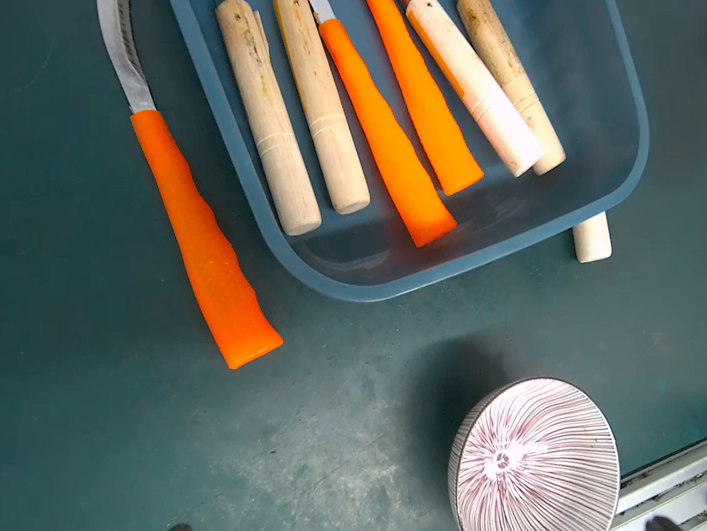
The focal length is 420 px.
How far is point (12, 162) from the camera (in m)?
0.22
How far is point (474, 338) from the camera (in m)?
0.30
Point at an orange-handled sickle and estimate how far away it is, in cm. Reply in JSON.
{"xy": [457, 169], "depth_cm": 27.6}
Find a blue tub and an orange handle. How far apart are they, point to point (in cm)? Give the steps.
Blue tub: pixel (361, 261), depth ≈ 27.1 cm
Orange handle: pixel (240, 328), depth ≈ 23.6 cm
Offset across the image ≈ 7.6 cm
Depth offset = 27.1 - 23.6 = 3.5 cm
Straight-line distance = √(offset across the image² + depth offset²) = √(7.6² + 3.5²) = 8.4 cm
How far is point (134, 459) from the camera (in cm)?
23.3
